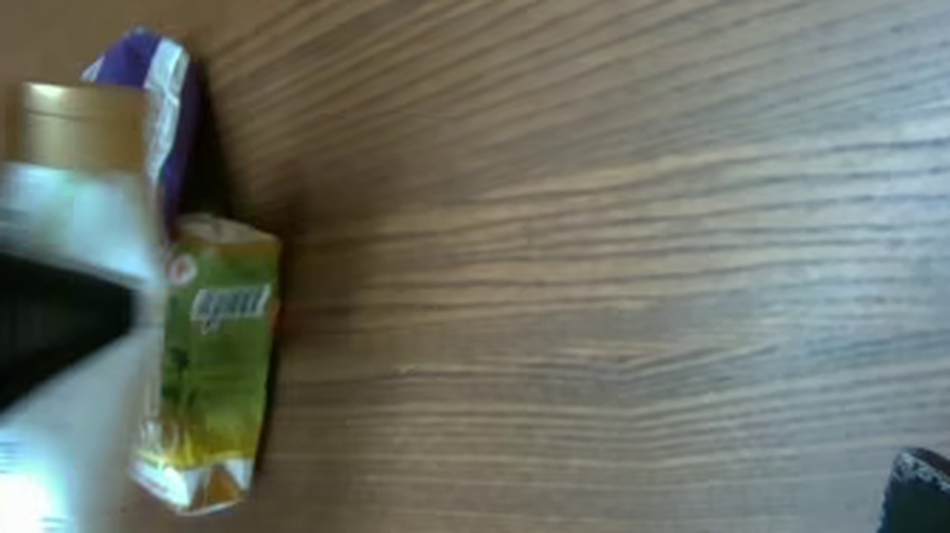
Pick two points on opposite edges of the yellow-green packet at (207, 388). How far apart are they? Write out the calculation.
Actual size: about 13.0 cm
Opposite edges: (185, 510), (238, 226)
Size in pixels = sqrt((238 - 185)^2 + (510 - 226)^2) = 289 px
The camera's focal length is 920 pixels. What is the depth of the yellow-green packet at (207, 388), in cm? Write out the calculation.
Distance = focal length * actual size / size in pixels = 920 * 13.0 / 289 = 41.4 cm
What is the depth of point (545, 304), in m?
0.378
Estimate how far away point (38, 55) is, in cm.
58.4
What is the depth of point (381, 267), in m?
0.425
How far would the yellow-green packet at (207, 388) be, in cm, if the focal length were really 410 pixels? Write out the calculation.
Distance = focal length * actual size / size in pixels = 410 * 13.0 / 289 = 18.4 cm
